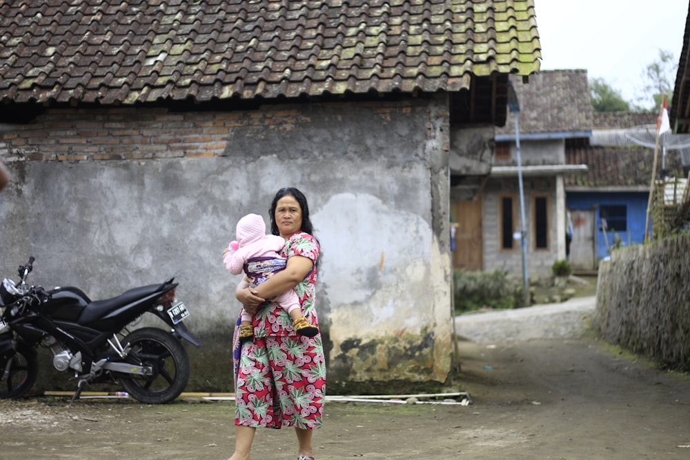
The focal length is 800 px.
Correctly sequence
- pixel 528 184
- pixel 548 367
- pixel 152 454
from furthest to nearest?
pixel 528 184 > pixel 548 367 > pixel 152 454

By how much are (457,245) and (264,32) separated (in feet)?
60.7

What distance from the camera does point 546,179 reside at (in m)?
25.8

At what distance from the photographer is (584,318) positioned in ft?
56.4

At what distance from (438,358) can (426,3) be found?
3844 mm

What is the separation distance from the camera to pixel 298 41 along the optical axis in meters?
8.30

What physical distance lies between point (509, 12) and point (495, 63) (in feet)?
3.90

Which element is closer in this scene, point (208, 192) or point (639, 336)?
point (208, 192)

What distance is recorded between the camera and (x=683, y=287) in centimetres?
1004

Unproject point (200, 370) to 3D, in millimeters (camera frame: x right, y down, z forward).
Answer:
(-1453, 1408, 8047)

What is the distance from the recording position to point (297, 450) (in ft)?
17.6

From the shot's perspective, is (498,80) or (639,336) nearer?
(498,80)

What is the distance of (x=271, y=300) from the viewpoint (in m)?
4.63

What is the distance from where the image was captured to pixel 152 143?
321 inches

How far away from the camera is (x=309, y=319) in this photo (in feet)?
15.3

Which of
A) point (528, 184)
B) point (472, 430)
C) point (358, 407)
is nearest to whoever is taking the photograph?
point (472, 430)

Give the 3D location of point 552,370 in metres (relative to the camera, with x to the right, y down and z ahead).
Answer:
(2.96, 2.01, 11.41)

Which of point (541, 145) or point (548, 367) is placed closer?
point (548, 367)

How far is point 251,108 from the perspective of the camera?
26.3 ft

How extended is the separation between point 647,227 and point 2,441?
1133cm

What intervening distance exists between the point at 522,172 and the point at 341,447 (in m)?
20.7

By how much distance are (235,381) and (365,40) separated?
459 cm

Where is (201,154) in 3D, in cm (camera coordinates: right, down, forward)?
(-145, -76, 809)
